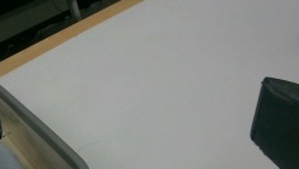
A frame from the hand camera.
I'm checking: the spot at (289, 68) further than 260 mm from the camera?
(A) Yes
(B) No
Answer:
(A)
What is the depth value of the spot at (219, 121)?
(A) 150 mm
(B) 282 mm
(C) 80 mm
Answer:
(B)
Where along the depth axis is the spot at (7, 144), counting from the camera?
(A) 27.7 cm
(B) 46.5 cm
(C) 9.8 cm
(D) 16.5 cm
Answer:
(A)
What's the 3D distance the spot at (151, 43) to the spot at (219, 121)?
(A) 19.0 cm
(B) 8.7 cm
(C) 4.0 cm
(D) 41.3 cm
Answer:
(A)
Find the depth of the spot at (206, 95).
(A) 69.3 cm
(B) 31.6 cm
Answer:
(B)
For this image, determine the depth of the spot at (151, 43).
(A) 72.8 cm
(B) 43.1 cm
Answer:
(B)
